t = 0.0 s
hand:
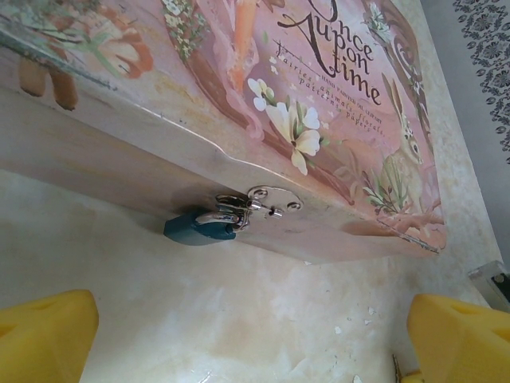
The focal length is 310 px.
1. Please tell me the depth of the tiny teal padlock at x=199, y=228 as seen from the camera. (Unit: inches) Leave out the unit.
5.2
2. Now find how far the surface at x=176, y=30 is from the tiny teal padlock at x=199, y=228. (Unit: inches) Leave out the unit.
2.9
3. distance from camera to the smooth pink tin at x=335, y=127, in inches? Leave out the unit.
5.2
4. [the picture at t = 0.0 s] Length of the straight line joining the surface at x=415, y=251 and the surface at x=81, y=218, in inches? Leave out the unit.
6.5
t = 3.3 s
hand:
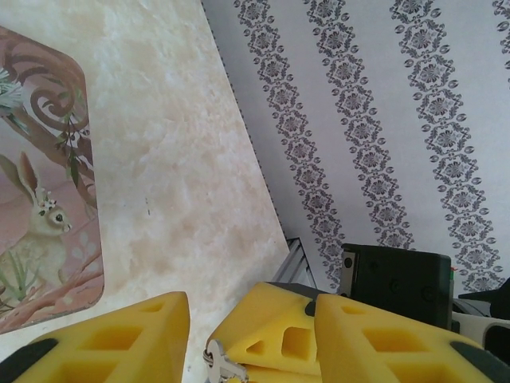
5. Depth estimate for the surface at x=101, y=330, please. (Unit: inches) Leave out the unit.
2.8
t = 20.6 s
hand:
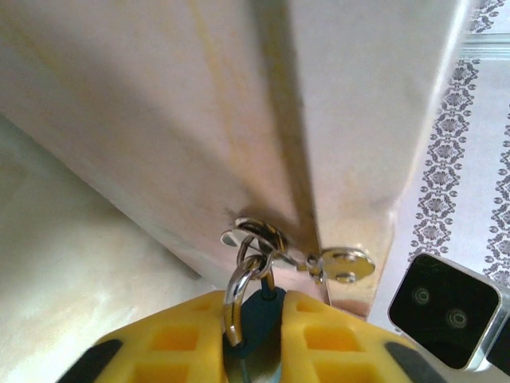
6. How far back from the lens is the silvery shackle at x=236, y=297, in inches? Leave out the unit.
2.9
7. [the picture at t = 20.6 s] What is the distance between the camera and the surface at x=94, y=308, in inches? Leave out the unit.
4.6
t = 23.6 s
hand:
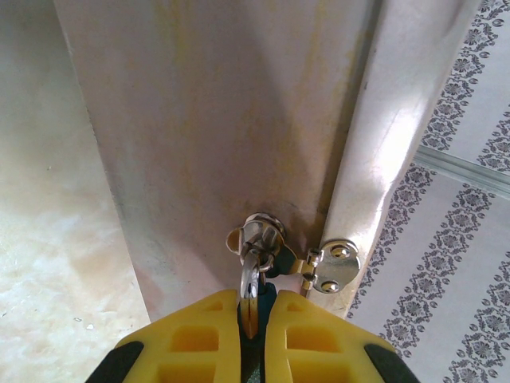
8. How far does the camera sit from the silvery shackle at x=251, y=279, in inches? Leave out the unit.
3.1
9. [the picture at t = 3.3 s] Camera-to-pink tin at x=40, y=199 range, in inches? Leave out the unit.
7.3
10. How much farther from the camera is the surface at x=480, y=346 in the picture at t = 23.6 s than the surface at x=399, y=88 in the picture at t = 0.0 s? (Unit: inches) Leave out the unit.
16.9
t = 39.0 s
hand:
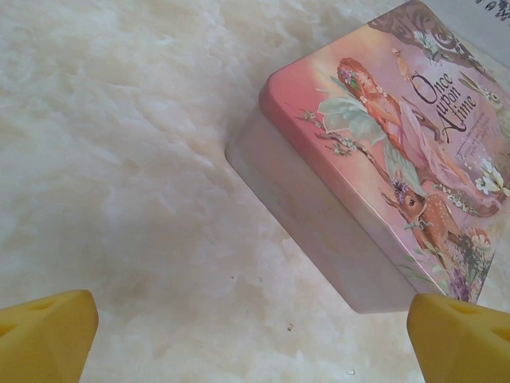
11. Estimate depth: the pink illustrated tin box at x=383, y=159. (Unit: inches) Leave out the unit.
7.5
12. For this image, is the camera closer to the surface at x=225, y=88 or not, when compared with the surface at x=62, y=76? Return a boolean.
False
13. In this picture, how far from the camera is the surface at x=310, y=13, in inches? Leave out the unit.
14.6
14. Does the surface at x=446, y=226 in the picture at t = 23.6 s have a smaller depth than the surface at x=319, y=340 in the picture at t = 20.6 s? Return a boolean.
False
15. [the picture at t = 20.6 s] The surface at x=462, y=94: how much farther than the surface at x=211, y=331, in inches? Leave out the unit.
24.1
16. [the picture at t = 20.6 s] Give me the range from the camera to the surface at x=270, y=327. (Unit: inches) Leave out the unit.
3.1
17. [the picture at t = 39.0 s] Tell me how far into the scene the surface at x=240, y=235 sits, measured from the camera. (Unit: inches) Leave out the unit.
9.0
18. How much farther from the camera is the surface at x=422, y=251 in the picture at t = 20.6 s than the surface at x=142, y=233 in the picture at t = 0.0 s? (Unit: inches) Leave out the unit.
19.7
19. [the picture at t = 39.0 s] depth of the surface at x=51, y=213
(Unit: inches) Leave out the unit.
7.3
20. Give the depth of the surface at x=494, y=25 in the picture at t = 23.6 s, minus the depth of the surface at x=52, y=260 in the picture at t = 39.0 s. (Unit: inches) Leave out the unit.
12.2
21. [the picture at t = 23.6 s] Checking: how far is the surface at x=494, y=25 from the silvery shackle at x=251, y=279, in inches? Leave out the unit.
24.8
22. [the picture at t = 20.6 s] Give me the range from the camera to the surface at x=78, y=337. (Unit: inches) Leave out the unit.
4.4
